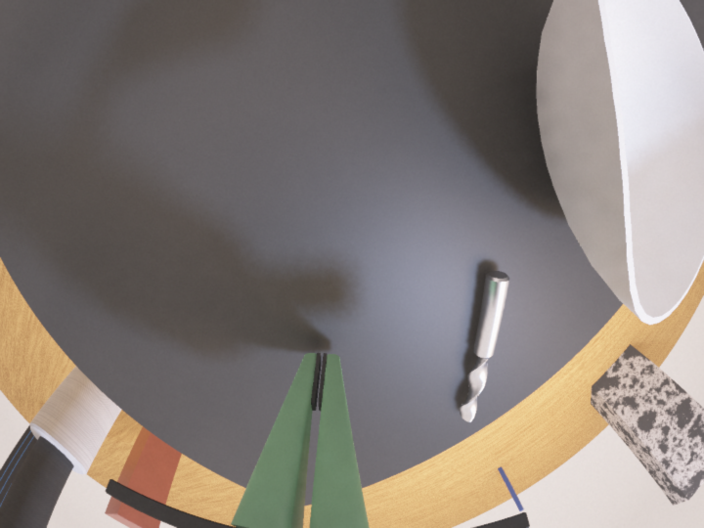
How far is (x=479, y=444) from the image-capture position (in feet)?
5.037

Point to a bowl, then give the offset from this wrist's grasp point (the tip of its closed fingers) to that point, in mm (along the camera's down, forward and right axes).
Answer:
[600, 150], offset (-68, -75, 71)

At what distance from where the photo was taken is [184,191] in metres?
0.091

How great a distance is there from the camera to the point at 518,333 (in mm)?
135

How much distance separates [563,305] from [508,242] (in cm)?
6.9

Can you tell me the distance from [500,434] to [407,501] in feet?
3.522

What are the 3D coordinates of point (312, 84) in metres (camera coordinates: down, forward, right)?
(-0.064, 0.084, -0.014)

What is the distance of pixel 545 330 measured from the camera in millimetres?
138

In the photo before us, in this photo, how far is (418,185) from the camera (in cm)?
10.1

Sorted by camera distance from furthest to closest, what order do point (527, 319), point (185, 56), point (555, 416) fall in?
point (555, 416) > point (527, 319) > point (185, 56)

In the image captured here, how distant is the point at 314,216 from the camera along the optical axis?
10.1 cm

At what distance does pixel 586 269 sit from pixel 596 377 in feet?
8.455

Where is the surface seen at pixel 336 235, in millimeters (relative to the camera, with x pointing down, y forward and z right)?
(-11, 104, -6)

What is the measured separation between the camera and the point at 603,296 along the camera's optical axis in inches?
5.44

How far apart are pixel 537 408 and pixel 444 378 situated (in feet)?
6.894

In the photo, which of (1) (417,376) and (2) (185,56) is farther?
(1) (417,376)

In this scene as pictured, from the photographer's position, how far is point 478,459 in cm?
163.5

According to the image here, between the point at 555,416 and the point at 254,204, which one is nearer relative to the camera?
the point at 254,204
